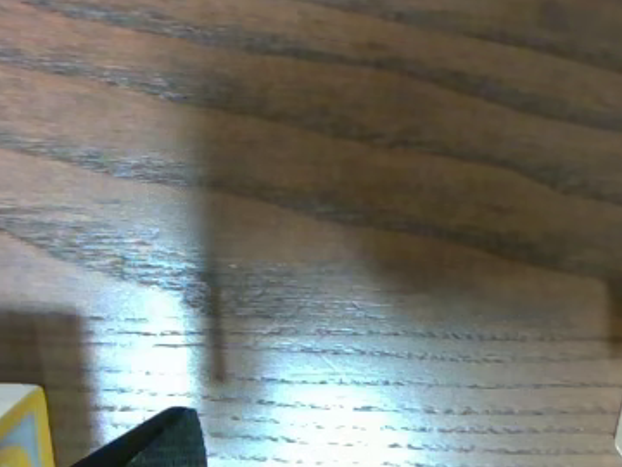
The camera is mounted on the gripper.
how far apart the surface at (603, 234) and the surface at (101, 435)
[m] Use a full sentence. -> The straight-line distance between the surface at (603, 234) and the surface at (101, 435) is 0.103 m.
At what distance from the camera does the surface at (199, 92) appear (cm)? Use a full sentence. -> Along the camera's viewing axis, the surface at (199, 92) is 9.8 cm out.
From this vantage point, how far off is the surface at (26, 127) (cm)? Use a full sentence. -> Relative to the camera, the surface at (26, 127) sits at a depth of 10.3 cm.
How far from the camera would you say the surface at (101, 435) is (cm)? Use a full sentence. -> The depth of the surface at (101, 435) is 11.6 cm.
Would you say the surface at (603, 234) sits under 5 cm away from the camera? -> no
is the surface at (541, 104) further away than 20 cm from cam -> no
